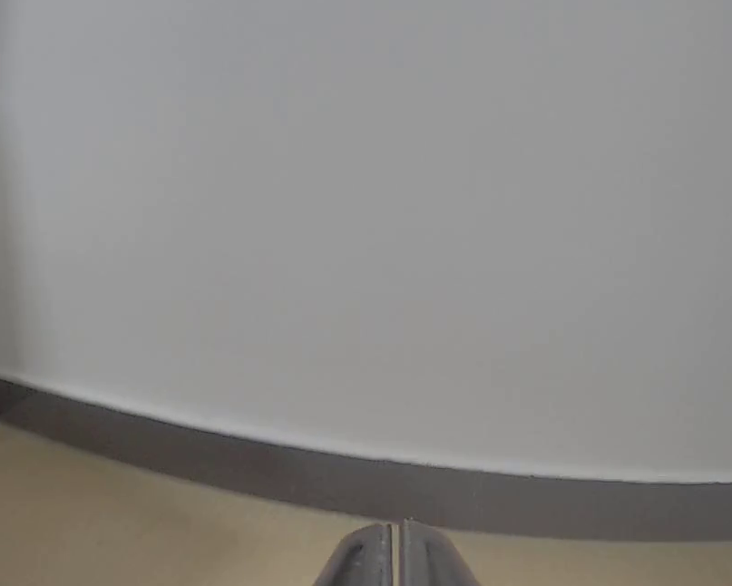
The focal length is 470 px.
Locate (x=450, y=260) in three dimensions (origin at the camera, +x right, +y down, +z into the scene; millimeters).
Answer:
(84, -32, 461)

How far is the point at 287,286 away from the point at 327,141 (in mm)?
159

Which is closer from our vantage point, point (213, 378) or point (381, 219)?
point (381, 219)

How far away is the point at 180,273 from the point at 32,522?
36.6cm

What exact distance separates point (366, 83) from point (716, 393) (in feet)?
1.632

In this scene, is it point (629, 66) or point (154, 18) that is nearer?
point (629, 66)

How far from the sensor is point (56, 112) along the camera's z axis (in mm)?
521

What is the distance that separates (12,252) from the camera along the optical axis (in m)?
0.586

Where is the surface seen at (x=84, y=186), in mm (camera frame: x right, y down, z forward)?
(-355, -133, 534)

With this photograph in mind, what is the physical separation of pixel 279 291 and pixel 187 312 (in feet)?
0.410

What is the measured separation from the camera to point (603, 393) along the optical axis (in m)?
0.457

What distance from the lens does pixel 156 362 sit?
1.858 ft

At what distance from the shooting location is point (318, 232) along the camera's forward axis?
0.484m

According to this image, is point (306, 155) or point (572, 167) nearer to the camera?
point (572, 167)

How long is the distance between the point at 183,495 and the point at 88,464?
16.8cm

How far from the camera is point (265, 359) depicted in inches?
20.89

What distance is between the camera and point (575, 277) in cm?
43.8

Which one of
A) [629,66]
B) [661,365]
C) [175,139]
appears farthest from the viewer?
[175,139]

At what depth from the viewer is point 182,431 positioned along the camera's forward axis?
579 mm

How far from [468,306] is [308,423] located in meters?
0.231

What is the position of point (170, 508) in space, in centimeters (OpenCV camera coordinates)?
(-25.0, 27.3, 54.4)

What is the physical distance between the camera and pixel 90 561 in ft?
1.427

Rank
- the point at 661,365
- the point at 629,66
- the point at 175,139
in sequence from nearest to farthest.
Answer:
the point at 629,66
the point at 661,365
the point at 175,139
